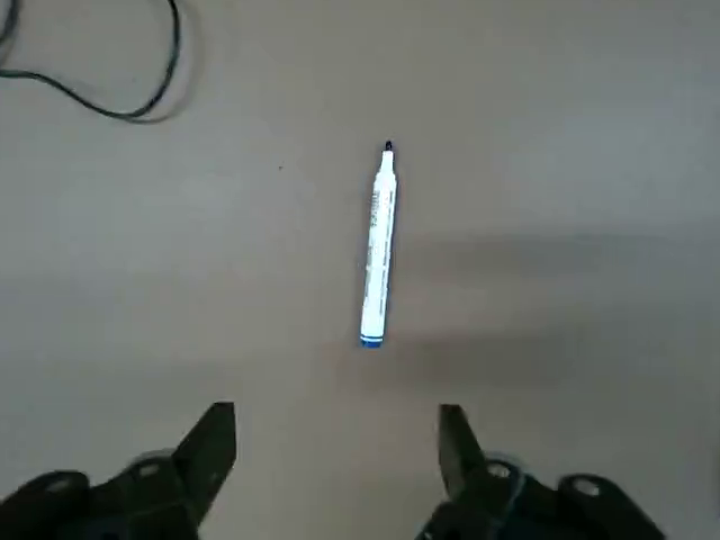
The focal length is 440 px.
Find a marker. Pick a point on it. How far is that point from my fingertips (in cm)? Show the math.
Where the fingertips would meet: at (338, 417), depth: about 15.6 cm
Marker: at (386, 182), depth: about 28.9 cm
Forward = object depth - fingertip depth = 28.9 - 15.6 = 13.3 cm
Right of the fingertips: about 2.4 cm
Down from the fingertips: about -11.3 cm
Straight-line distance = sqrt(forward^2 + right^2 + down^2) = sqrt(13.3^2 + 2.4^2 + (-11.3)^2) = 17.6 cm
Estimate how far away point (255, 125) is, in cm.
29.3
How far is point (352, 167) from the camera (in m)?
0.294
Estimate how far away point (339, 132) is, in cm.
29.2
